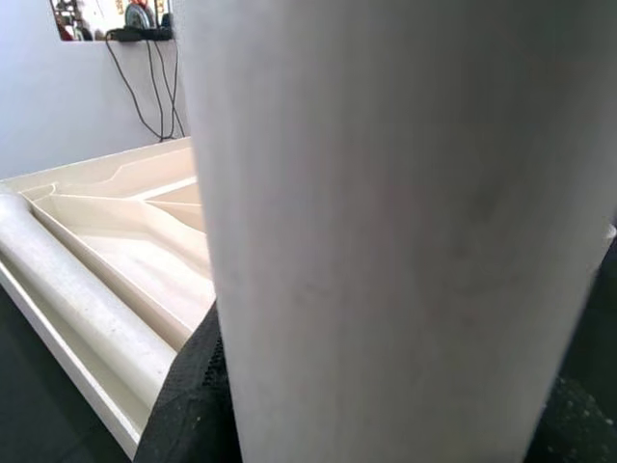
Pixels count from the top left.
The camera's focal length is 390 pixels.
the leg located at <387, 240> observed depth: 4.4 cm
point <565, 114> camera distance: 3.8 cm
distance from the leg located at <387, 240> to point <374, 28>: 2.2 cm
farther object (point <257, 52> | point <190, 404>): Point <190, 404>
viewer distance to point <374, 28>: 3.5 cm
